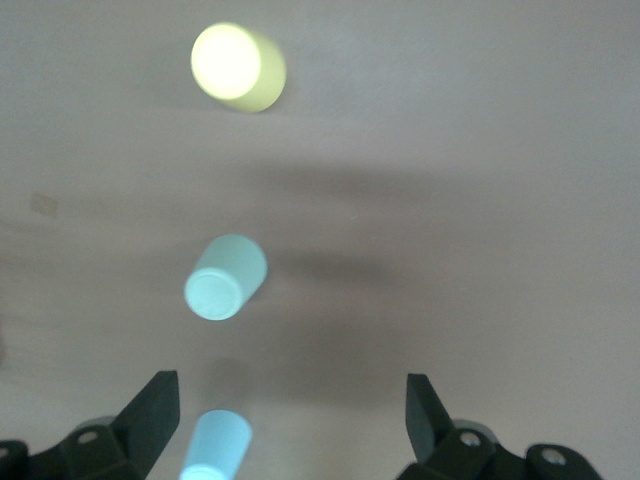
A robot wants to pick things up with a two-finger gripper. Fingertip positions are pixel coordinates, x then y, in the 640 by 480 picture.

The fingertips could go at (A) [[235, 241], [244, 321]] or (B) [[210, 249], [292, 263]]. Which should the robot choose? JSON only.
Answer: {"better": "A", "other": "slips"}

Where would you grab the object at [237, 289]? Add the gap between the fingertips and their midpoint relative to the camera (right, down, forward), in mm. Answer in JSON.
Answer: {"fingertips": [[190, 257], [257, 301]], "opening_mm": 82, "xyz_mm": [-100, 39, 396]}

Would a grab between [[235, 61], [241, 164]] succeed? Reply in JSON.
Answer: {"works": false, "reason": "finger_hits_object"}

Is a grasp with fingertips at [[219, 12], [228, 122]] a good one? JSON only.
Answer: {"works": true}

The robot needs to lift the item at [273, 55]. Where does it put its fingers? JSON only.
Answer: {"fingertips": [[224, 114], [257, 20]]}

